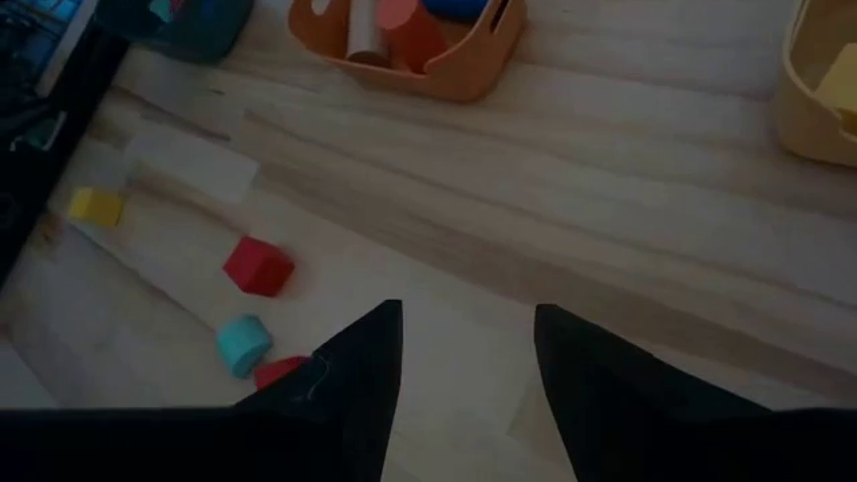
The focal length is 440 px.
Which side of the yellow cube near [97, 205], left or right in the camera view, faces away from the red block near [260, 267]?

left

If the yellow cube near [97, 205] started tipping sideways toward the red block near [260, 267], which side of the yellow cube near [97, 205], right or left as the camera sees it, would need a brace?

right

